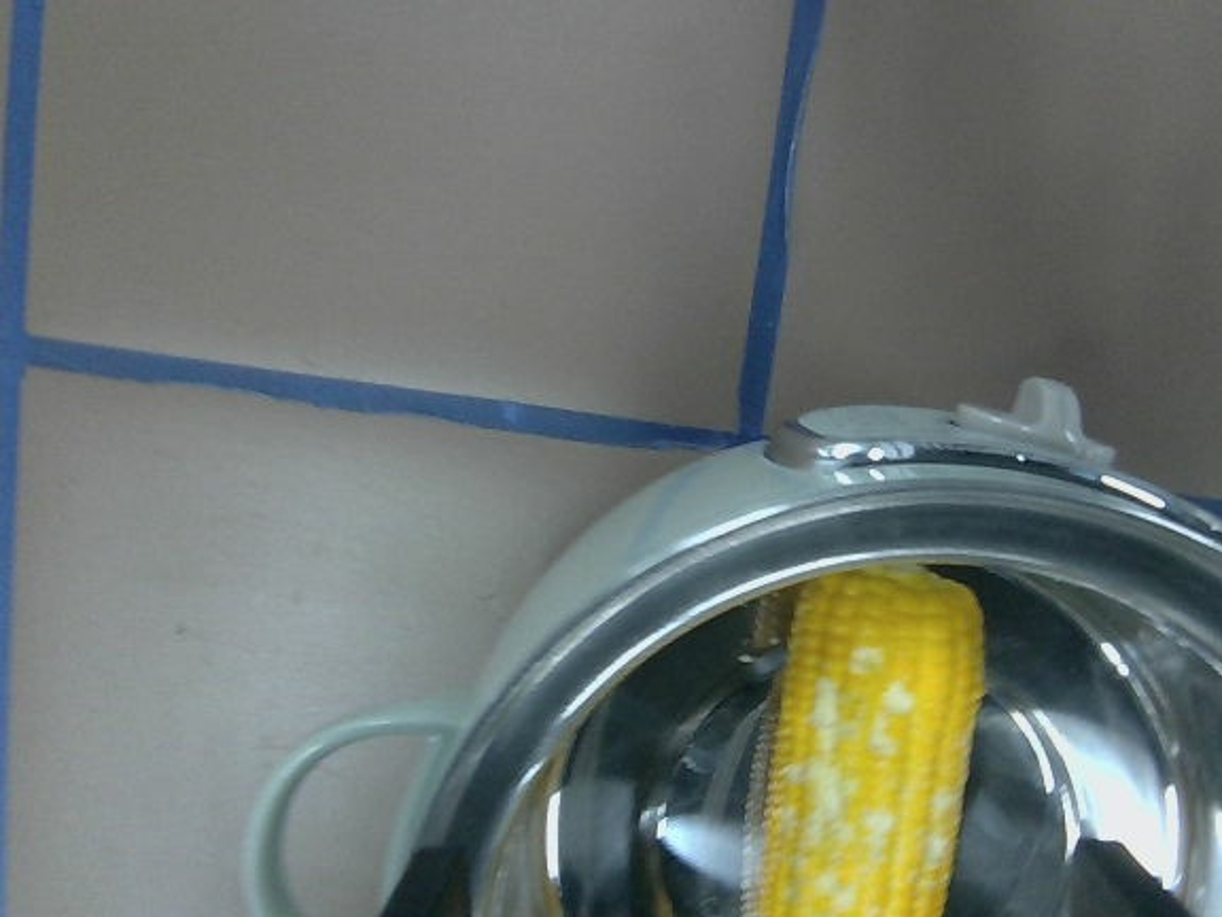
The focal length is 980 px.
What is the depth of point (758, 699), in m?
0.298
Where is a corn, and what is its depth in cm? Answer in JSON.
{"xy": [879, 688], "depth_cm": 24.3}
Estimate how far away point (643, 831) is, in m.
0.294
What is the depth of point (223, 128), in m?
0.319
